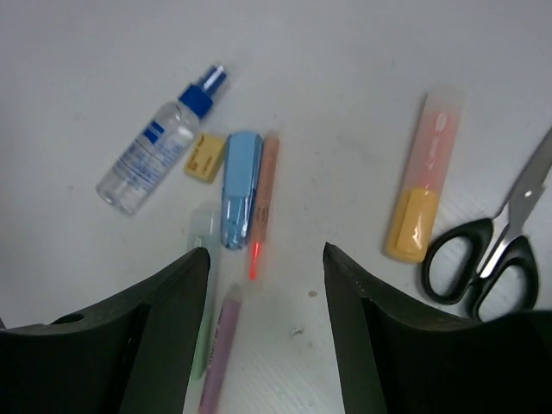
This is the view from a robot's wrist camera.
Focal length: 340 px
| the scissors located at (x=487, y=259) depth value (centimeters) | 20.5 |
| larger item between the bottle located at (x=158, y=148) and the blue marker located at (x=244, y=144) | bottle |
| 3D dist the blue marker located at (x=244, y=144) to the pen located at (x=271, y=147) (centimeters) | 1.9 |
| the bottle located at (x=158, y=148) span across (centimeters) | 3.1 |
| the blue marker located at (x=244, y=144) width across (centimeters) | 2.3 |
